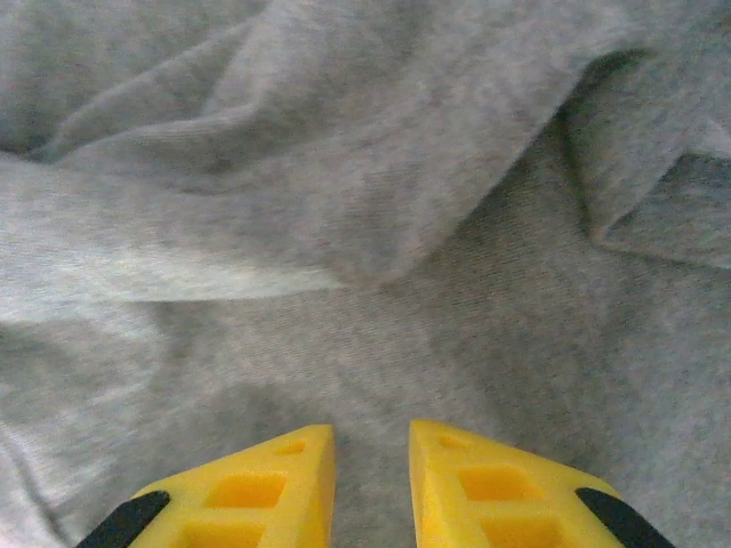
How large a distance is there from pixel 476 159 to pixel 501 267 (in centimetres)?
3.1

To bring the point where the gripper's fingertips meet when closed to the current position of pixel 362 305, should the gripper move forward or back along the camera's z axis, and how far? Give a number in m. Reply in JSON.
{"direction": "forward", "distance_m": 0.039}

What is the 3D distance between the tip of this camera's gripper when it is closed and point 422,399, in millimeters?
42

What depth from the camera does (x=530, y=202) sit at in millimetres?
112

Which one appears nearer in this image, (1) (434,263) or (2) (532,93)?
(2) (532,93)

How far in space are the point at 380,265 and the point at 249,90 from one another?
0.063 metres

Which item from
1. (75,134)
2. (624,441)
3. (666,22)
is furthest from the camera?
(75,134)

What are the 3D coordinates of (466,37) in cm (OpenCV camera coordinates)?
(2.4, -5.7, 10.7)

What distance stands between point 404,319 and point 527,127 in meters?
0.061

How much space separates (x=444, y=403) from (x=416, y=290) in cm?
3.5

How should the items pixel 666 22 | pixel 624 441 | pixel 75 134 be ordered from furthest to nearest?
1. pixel 75 134
2. pixel 624 441
3. pixel 666 22

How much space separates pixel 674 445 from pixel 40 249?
16.1cm

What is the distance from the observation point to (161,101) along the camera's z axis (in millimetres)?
135

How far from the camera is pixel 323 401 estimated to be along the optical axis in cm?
14.0

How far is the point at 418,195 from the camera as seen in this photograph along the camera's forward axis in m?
0.109

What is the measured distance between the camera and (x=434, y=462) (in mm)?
71

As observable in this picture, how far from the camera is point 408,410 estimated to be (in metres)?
0.134

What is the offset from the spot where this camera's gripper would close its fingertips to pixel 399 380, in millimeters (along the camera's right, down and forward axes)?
(9, -4, 40)

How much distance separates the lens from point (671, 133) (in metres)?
0.098

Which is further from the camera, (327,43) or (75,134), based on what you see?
(75,134)

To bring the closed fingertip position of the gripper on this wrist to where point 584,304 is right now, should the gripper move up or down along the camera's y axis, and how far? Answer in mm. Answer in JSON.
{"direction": "up", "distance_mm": 28}

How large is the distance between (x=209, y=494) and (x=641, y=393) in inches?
4.04

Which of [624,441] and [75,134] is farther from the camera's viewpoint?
[75,134]

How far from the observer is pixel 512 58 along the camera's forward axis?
101 mm

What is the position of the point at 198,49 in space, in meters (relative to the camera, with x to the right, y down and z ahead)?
(-0.050, -0.067, 0.132)

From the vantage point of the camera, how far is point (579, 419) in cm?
11.8

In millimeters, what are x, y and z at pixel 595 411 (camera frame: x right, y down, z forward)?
(60, 36, 116)
